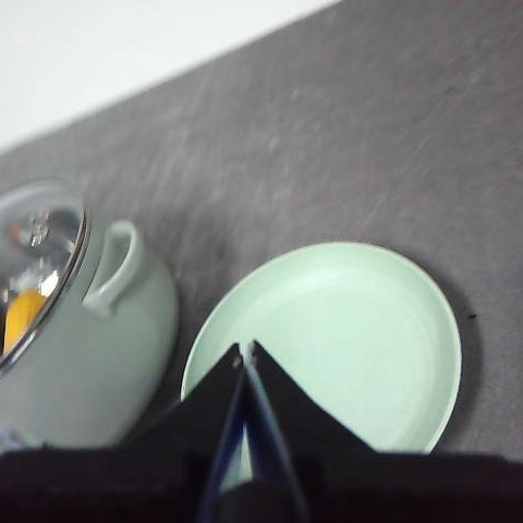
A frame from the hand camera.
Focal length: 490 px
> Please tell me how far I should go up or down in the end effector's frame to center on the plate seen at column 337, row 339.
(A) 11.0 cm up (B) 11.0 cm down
(B)
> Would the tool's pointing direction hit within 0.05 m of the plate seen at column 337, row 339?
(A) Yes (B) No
(B)
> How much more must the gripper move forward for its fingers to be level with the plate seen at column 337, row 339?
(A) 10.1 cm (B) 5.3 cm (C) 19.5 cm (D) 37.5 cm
(C)
